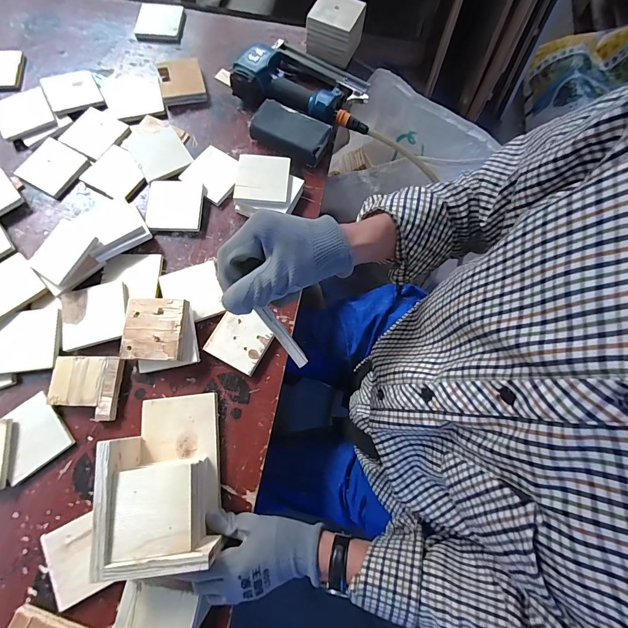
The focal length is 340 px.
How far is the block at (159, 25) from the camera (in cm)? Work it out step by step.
Opposite edges: (134, 25), (184, 25)
Physical span ≈ 10.4 cm
Apparent span = 184 - 134 = 50 px
Distance from the camera = focal length × physical span / apparent span = 340 × 10.4 / 50 = 70.7 cm
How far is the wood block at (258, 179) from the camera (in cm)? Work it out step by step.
Opposite edges: (236, 176), (288, 181)
Physical span ≈ 9.0 cm
Apparent span = √((288 - 236)² + (181 - 176)²) = 52 px
Distance from the camera = focal length × physical span / apparent span = 340 × 9.0 / 52 = 58.8 cm
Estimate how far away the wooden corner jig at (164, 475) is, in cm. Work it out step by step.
Opposite edges: (155, 398), (155, 577)
Physical span ≈ 22.2 cm
Apparent span = 577 - 398 = 179 px
Distance from the camera = focal length × physical span / apparent span = 340 × 22.2 / 179 = 42.2 cm
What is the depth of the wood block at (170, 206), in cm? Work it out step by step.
Opposite edges: (146, 207), (202, 207)
Physical span ≈ 9.7 cm
Apparent span = 202 - 146 = 56 px
Distance from the camera = focal length × physical span / apparent span = 340 × 9.7 / 56 = 58.9 cm
